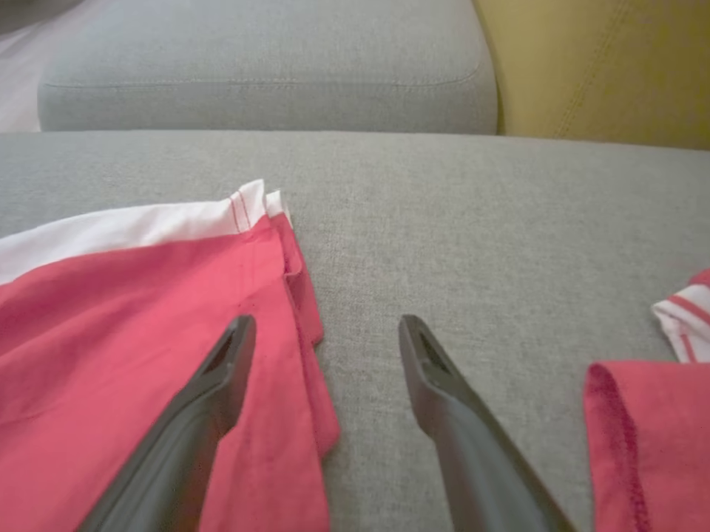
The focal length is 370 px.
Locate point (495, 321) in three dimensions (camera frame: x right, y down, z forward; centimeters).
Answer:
(5.6, 2.3, 15.1)

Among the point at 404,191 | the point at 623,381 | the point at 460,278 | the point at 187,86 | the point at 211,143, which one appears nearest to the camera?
the point at 623,381

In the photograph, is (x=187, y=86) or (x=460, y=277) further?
(x=187, y=86)

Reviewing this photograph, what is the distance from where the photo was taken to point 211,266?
14.5 cm

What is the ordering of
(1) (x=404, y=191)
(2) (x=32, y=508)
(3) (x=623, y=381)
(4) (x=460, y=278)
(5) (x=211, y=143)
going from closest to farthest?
(2) (x=32, y=508), (3) (x=623, y=381), (4) (x=460, y=278), (1) (x=404, y=191), (5) (x=211, y=143)

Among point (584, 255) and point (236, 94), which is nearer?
point (584, 255)

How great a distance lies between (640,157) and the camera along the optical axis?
0.249 metres

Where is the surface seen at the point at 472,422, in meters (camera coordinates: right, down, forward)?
(0.023, 0.031, 0.071)

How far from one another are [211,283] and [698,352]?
186 mm

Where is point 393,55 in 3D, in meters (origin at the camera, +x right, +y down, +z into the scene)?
(0.039, -0.216, 0.396)

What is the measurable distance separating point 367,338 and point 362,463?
0.046 meters

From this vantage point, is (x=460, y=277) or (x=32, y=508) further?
(x=460, y=277)

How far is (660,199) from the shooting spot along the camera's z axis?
21.5 cm

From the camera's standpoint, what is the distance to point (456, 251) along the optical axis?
176 millimetres

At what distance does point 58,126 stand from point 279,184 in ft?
1.268

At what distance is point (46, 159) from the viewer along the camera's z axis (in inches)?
9.30

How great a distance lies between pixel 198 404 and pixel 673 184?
0.278 metres

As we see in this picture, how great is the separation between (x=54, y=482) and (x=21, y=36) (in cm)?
205.9

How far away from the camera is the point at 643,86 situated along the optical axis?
1.045ft

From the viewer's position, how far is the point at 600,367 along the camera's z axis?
127 mm

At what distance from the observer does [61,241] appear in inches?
5.21

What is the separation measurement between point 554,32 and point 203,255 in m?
0.379

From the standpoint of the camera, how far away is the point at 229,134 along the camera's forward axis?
26.5 cm
